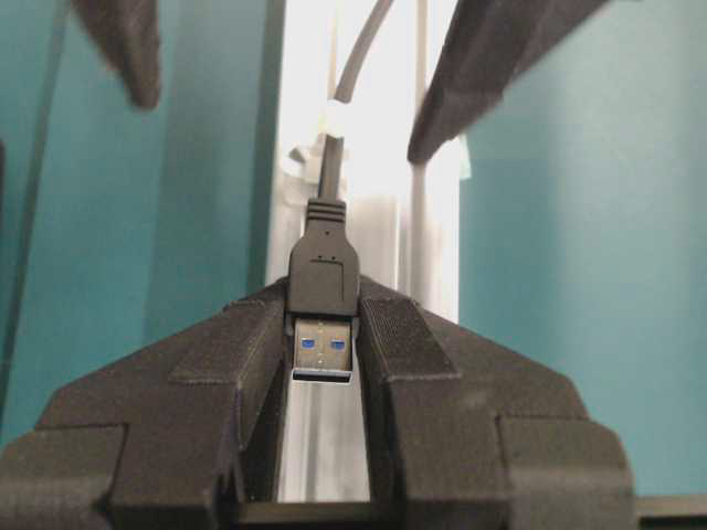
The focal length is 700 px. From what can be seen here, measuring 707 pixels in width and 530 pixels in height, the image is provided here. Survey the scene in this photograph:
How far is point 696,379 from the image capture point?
0.23 m

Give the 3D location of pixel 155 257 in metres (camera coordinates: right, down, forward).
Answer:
(-0.064, -0.001, 0.241)

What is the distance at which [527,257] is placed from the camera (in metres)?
0.24

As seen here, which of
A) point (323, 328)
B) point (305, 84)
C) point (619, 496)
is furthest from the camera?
point (305, 84)

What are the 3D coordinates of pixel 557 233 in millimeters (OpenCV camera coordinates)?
(75, -10, 243)

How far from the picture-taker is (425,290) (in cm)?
21.4

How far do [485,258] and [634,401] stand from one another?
6.6 centimetres

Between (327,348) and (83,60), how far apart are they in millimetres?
181

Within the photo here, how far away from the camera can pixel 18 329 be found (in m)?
0.23

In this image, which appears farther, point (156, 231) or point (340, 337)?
point (156, 231)

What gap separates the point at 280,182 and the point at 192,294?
0.164 feet

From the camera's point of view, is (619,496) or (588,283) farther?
(588,283)

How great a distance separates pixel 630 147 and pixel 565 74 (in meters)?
0.04

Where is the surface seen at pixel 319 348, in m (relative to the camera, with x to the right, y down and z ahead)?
(-0.004, 0.017, 0.138)

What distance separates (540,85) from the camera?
25.7 cm

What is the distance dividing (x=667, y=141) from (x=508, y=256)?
73mm

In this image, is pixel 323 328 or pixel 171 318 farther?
pixel 171 318

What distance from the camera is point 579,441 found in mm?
71

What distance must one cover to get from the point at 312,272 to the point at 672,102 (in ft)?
0.59

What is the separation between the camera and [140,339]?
9.18 inches

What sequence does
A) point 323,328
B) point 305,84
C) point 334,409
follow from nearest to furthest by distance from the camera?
point 323,328 → point 334,409 → point 305,84

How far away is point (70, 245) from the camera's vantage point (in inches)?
9.54

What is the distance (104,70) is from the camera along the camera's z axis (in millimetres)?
261
